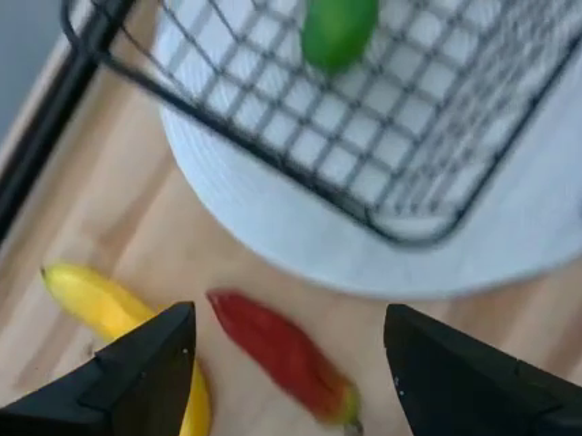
How far does the arm still need to advance before the fingertips are even with the red chili near (280, 356)? Answer in a sentence. Answer: Ignoring sideways offset, the red chili near (280, 356) is ahead of the fingertips along the approach axis by 6.1 inches.
